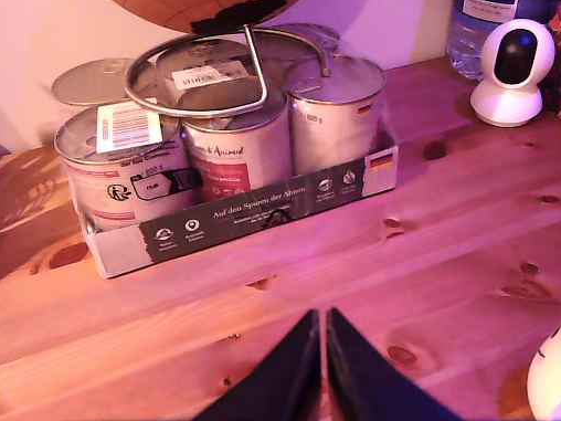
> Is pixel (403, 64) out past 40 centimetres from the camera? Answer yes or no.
Yes.
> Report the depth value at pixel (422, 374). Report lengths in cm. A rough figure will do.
37 centimetres.
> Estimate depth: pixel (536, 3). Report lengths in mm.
603 millimetres.
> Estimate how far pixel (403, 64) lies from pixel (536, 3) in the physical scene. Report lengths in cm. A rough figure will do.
19 centimetres.
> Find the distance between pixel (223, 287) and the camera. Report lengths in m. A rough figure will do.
0.45 metres.
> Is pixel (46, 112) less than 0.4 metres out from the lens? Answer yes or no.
No.
